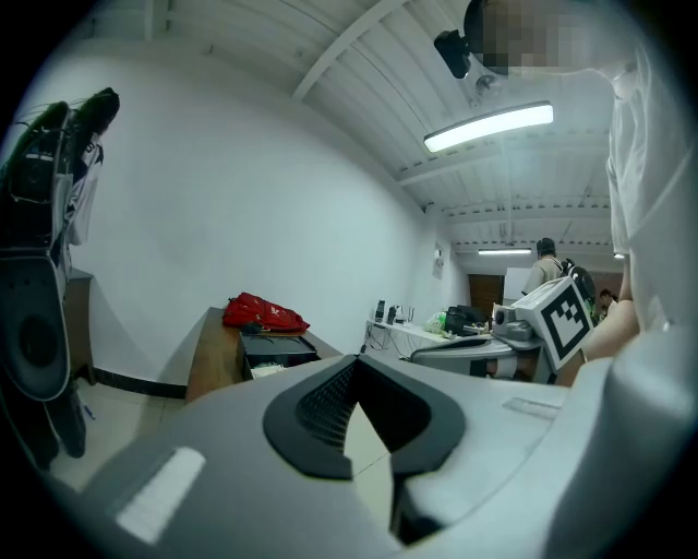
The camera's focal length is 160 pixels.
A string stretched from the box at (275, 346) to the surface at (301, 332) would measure 46.7 cm.
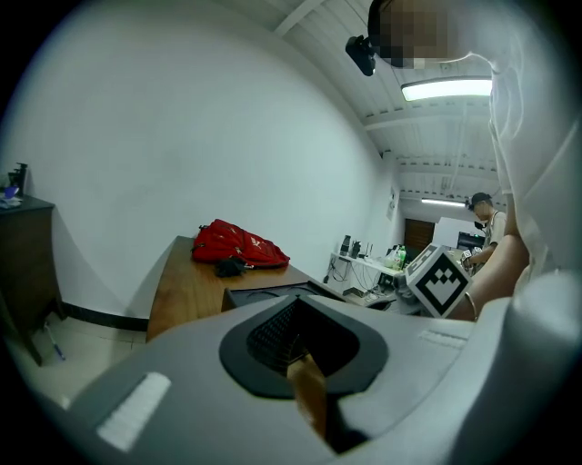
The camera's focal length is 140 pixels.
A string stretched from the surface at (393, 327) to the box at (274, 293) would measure 26.0 cm.
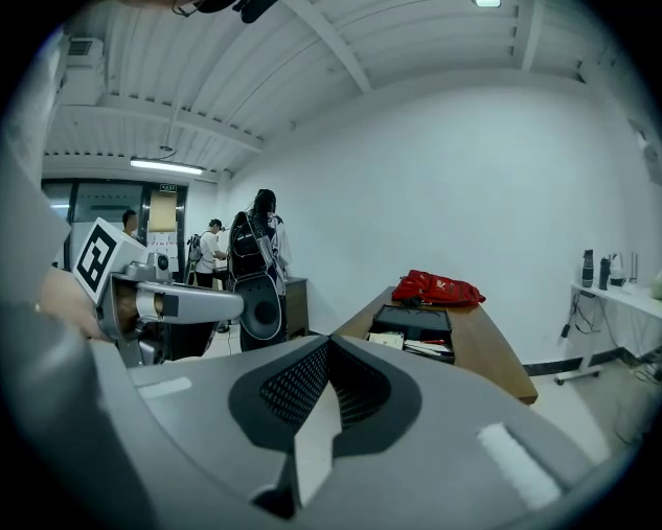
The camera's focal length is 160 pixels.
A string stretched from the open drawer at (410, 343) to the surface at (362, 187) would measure 127.0 cm.
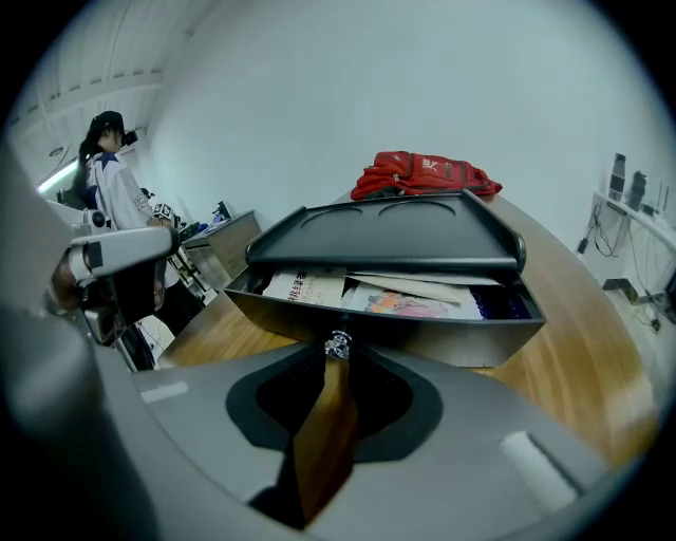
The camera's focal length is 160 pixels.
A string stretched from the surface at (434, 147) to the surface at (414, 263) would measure 81.8 cm.
